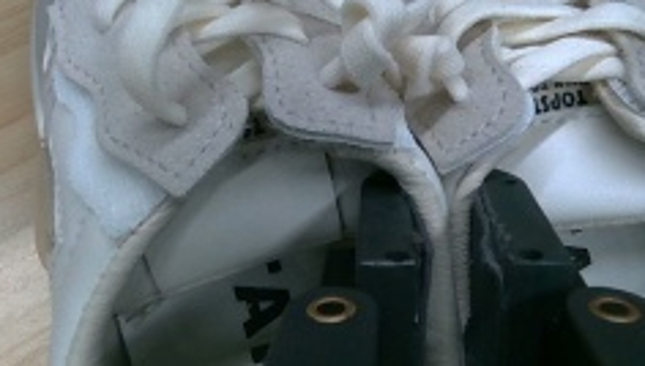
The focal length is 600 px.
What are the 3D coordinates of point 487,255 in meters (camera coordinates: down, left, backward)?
(0.010, -0.023, -0.081)

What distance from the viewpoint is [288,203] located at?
3.77 inches

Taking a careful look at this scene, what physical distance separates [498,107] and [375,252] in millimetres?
33

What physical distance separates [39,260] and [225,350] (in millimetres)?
75

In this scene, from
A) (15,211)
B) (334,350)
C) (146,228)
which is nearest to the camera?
(334,350)

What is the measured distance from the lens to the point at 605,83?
10.2cm

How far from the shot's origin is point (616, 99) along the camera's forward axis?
100 millimetres

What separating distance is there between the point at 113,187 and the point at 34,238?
2.85 inches

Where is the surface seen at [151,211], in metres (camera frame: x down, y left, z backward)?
(0.004, 0.024, -0.088)

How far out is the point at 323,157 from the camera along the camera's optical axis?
3.80 inches

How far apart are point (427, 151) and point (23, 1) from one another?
137 millimetres

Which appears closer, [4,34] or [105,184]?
[105,184]

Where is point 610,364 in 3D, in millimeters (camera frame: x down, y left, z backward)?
(19, -30, -58)

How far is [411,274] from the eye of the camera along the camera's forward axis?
75mm

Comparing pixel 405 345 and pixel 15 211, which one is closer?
pixel 405 345

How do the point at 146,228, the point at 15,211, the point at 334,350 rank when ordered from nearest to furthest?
the point at 334,350
the point at 146,228
the point at 15,211

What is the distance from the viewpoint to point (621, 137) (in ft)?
0.334

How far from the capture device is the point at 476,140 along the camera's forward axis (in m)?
0.092

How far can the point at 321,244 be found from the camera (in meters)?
0.095

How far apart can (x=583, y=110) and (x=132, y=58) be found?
2.99 inches

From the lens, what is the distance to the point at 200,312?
3.82 inches

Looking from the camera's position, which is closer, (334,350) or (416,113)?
(334,350)
